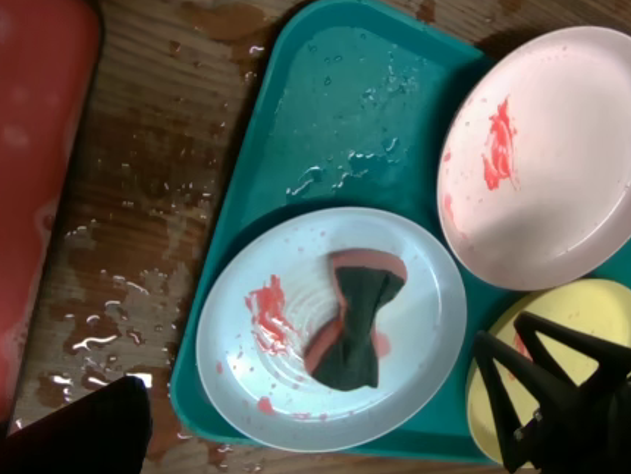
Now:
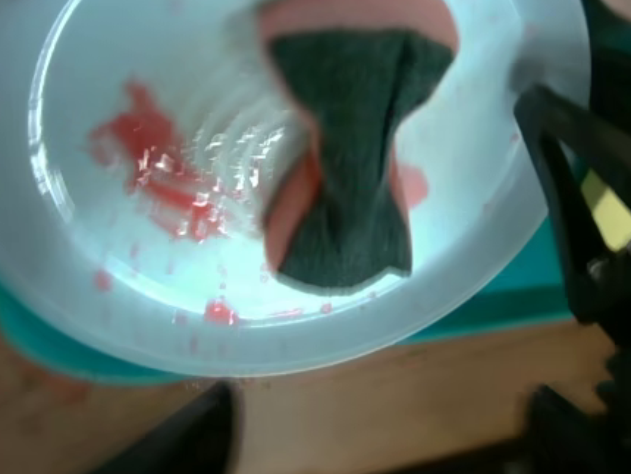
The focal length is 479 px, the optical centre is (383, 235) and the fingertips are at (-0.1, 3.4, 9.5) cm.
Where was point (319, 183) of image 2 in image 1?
[341, 329]
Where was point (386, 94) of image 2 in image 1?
[377, 293]
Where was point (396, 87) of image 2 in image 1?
[381, 291]
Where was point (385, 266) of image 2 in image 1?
[364, 384]
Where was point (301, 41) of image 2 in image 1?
[348, 269]
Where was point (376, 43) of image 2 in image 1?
[375, 273]
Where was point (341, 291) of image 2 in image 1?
[340, 393]
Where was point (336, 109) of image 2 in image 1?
[356, 297]
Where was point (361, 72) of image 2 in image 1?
[368, 283]
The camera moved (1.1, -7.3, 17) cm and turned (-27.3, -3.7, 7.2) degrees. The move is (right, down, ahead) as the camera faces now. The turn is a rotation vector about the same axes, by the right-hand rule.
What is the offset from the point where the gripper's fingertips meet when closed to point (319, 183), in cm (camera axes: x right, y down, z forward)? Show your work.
In image 1: (341, 329)
Lens distortion: small
With the camera's turn undone = (341, 329) rotated by (27.3, 3.7, -7.2) degrees = (370, 99)
Parallax in y = 99 - 183 = -84 px
Pixels from centre = 99 - 235 = -136 px
Depth = (focal length * move down - pixels from centre * move ahead) / parallax = (479 * (-7.3) - (-136) * 17) / (-84) = (-3496.7 - (-2312)) / (-84) = -1184.7 / (-84) = 14.1 cm
Right of the camera = (x - centre x) * depth / focal length = (319 - 383) * 14.1 / 479 = -1.9 cm
Down from the camera = (y - centre y) * depth / focal length = (183 - 235) * 14.1 / 479 = -1.5 cm
From the fingertips = (right, down, depth) - fingertips = (-1.9, -1.5, 14.1) - (-0.1, 3.4, 9.5) = (-1.8, -4.9, 4.6) cm
Between the fingers? no
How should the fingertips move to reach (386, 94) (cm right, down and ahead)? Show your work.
In image 1: (377, 293)
Lens distortion: small
With the camera's turn undone = (377, 293) rotated by (27.3, 3.7, -7.2) degrees = (402, 56)
Parallax in y = 56 - 94 = -38 px
Pixels from centre = 56 - 235 = -179 px
Depth = (focal length * move down - pixels from centre * move ahead) / parallax = (479 * (-7.3) - (-179) * 17) / (-38) = (-3496.7 - (-3043)) / (-38) = -453.7 / (-38) = 11.9 cm
Right of the camera = (x - centre x) * depth / focal length = (386 - 383) * 11.9 / 479 = 0.1 cm
Down from the camera = (y - centre y) * depth / focal length = (94 - 235) * 11.9 / 479 = -3.5 cm
From the fingertips = (right, down, depth) - fingertips = (0.1, -3.5, 11.9) - (-0.1, 3.4, 9.5) = (0.2, -6.9, 2.4) cm
Between the fingers? no
